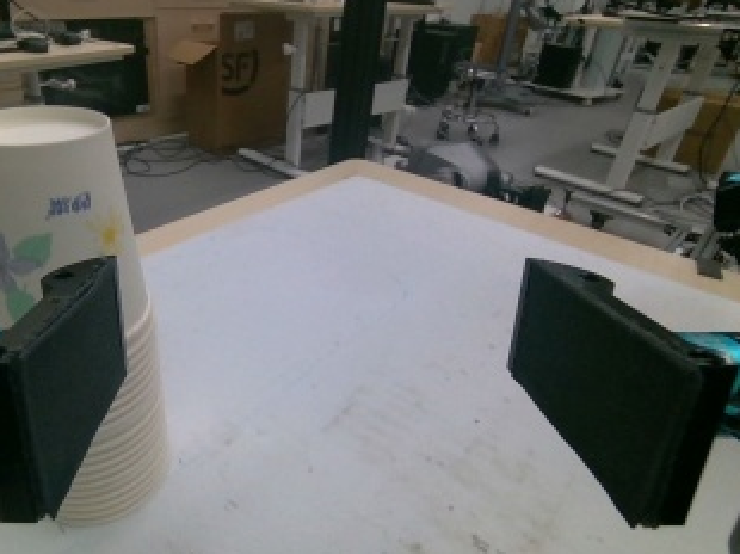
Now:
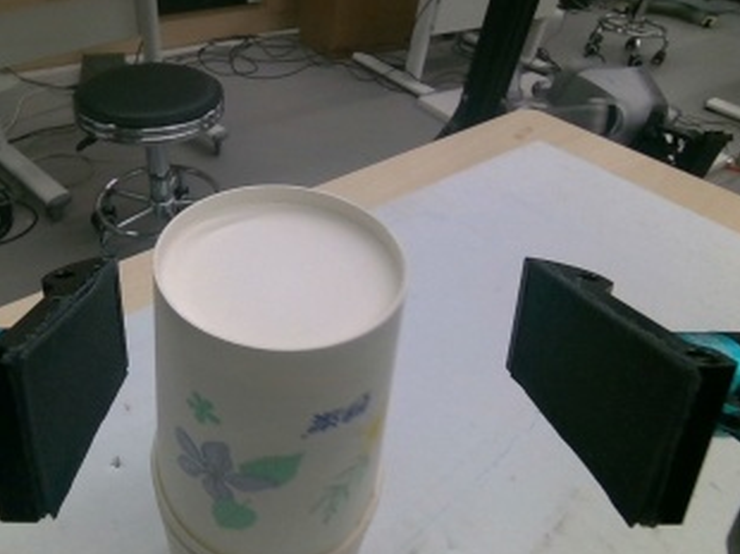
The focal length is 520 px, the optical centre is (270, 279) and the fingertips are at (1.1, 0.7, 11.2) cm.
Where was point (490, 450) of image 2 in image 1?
[297, 370]
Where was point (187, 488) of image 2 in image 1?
out of view
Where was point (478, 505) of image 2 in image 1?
[284, 405]
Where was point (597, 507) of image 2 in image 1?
[377, 394]
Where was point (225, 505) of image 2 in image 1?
[13, 296]
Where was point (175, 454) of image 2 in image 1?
out of view
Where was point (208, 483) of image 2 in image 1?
out of view
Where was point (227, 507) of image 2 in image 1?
[15, 297]
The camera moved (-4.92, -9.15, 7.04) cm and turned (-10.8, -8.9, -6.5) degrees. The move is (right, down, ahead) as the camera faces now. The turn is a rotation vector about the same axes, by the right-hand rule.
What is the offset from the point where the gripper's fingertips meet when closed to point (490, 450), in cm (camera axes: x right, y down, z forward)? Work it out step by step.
Same point in image 1: (297, 370)
Lens distortion: small
Corrected for the turn = (297, 370) rotated by (10.8, 8.9, 6.5) degrees = (373, 279)
Shift in y = 279 − 450 = -171 px
Pixels from centre = 279 − 279 = 0 px
Depth = (focal length × move down − pixels from centre × move ahead) ÷ shift = (520 × (-9.15) − 0 × 7.04) ÷ (-171) = (-4758 − 0) ÷ (-171) = -4758 ÷ (-171) = 27.8 cm
Right of the camera ≈ 11.9 cm
Down from the camera ≈ 9.2 cm
Offset = (right, down, depth) − fingertips = (11.9, 9.2, 27.8) − (1.1, 0.7, 11.2) = (10.8, 8.5, 16.6) cm
Would the fingertips close on that exact spot? no
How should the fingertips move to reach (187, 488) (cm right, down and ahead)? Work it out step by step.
Same point in image 1: out of view, so can't triangulate
Estimated depth ≈ 12.6 cm
Right of the camera = (x − centre x) × depth ÷ focal length = (187 − 270) × 12.6 ÷ 520 = -2.0 cm
Down from the camera = (y − centre y) × depth ÷ focal length = (488 − 279) × 12.6 ÷ 520 = 5.1 cm
Offset = (right, down, depth) − fingertips = (-2.0, 5.1, 12.6) − (1.1, 0.7, 11.2) = (-3.1, 4.4, 1.4) cm
Would the fingertips close on that exact spot? no
